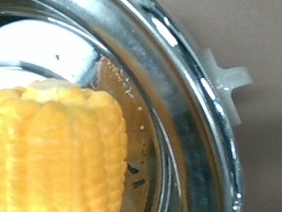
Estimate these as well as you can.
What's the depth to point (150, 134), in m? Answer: 0.201
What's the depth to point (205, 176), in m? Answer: 0.156
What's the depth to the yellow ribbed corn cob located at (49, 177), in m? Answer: 0.121
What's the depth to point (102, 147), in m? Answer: 0.129
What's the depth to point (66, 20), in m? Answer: 0.174
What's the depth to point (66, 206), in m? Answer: 0.123
